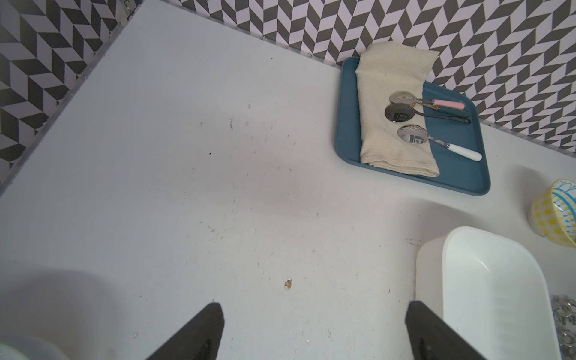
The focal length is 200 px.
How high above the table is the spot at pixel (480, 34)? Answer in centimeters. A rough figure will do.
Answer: 12 centimetres
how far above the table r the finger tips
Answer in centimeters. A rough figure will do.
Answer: 18 centimetres
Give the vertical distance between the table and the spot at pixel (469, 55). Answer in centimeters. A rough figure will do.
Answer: 9 centimetres
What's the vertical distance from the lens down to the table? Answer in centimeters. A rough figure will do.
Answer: 29 centimetres
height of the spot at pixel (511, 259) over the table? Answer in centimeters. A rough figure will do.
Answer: 4 centimetres
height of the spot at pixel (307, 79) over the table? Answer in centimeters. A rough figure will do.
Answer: 0 centimetres
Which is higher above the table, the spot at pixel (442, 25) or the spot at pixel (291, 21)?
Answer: The spot at pixel (442, 25)
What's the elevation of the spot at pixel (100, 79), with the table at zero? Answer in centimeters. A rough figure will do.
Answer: 0 centimetres
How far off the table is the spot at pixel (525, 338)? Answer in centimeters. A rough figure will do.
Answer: 3 centimetres
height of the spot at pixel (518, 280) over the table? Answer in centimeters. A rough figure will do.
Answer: 3 centimetres
